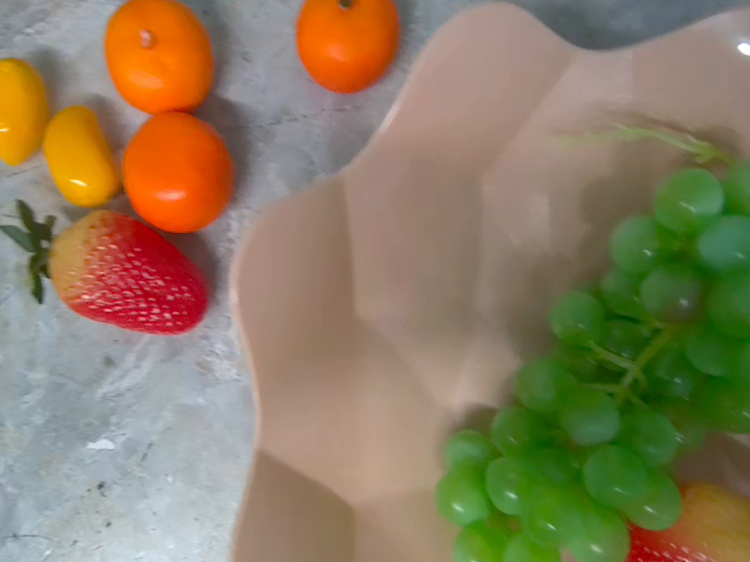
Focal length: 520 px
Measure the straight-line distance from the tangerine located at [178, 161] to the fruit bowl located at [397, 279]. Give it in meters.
0.093 m
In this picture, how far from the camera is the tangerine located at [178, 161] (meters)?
0.195 m
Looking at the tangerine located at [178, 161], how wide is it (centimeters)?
4.2 cm
